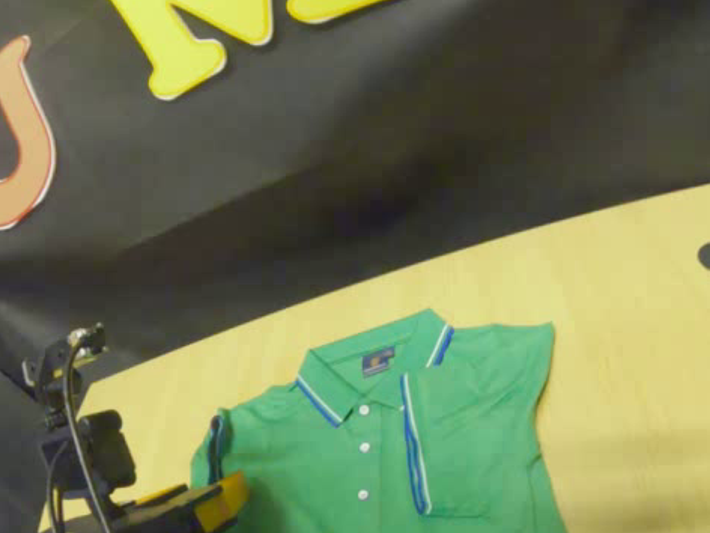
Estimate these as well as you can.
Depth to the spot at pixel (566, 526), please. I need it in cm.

~25.6 centimetres.

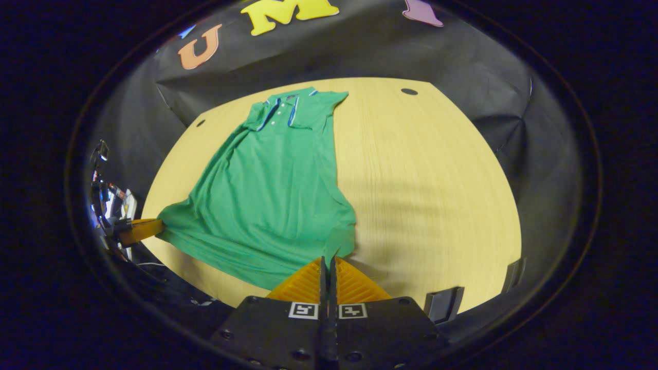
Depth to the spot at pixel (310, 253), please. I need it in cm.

~19.2 centimetres.

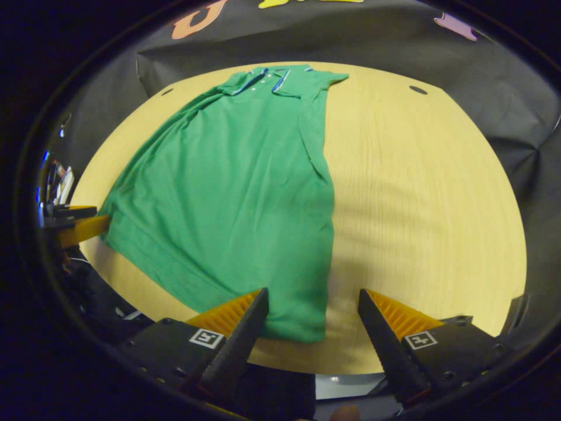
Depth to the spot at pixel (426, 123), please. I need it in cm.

~22.4 centimetres.

